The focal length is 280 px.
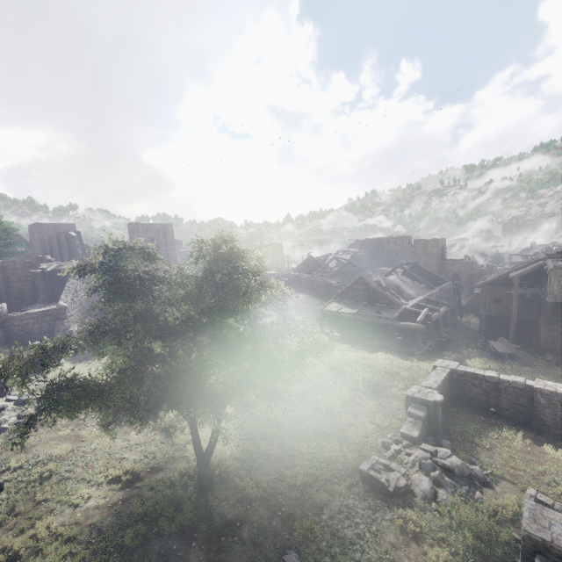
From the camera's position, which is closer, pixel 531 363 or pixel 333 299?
pixel 531 363

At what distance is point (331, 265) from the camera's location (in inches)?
2594

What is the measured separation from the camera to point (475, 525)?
385 inches

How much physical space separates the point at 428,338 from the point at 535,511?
2058 centimetres

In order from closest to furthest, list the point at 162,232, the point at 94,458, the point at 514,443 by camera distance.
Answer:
the point at 94,458 → the point at 514,443 → the point at 162,232

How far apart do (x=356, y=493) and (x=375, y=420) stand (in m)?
5.49

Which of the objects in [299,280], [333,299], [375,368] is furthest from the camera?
[299,280]

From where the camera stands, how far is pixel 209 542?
875 centimetres

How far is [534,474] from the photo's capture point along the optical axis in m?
12.1

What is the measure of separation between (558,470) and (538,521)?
665cm

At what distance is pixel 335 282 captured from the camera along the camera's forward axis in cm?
4400

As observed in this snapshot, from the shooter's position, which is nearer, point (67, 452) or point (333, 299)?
point (67, 452)

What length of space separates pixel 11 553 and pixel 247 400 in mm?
10277

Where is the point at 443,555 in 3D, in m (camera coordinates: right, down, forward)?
(4.99, 8.45, 8.66)

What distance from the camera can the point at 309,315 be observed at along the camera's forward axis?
3825cm

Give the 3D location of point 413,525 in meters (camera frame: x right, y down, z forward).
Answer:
(4.53, 8.39, 9.64)

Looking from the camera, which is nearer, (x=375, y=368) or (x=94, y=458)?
(x=94, y=458)

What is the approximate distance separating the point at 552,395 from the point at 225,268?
59.2ft

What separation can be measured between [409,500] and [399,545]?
6.17 ft

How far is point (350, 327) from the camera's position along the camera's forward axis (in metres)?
32.9

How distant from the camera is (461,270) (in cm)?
5444

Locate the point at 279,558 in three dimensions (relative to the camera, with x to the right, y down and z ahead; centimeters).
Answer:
(-4, 828, 840)

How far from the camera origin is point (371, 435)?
47.5 ft
